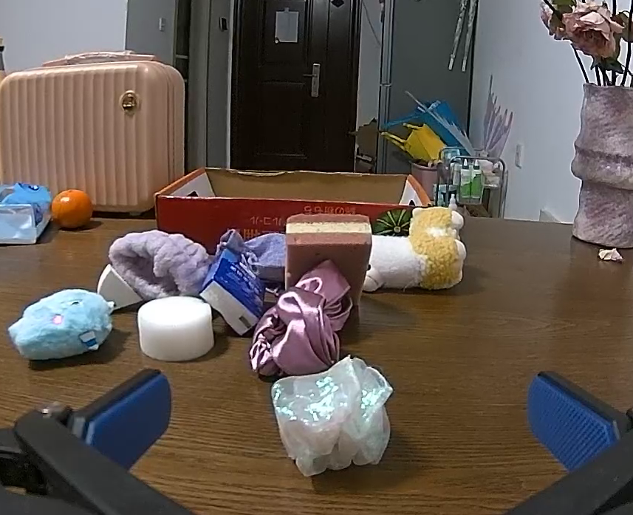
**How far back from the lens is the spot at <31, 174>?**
approx. 809 mm

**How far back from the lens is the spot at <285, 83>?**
approx. 4992 mm

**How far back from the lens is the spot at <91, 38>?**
approx. 2810 mm

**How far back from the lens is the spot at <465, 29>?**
approx. 3052 mm

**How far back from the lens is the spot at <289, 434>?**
approx. 272 mm

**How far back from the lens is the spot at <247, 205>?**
approx. 639 mm

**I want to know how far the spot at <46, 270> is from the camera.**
approx. 590 mm

